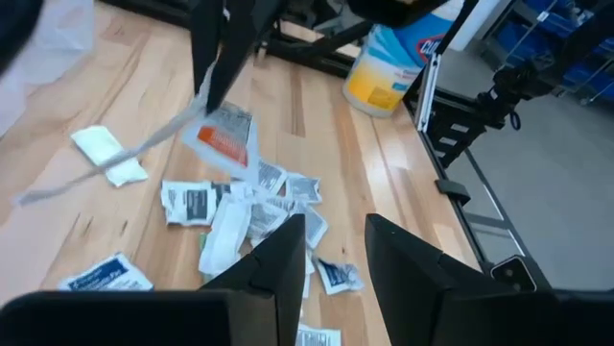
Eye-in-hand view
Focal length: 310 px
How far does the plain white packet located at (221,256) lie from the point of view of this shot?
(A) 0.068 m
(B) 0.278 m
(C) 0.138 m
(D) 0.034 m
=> B
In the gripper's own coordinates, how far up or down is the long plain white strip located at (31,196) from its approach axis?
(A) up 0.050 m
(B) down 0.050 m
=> B
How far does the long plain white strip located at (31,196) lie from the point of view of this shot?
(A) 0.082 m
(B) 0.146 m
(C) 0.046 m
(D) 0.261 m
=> D
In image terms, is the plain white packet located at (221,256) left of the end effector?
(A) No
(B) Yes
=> B
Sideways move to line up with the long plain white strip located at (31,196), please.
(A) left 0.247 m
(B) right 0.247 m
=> A
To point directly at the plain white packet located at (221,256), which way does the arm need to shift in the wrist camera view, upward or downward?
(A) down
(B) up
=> A
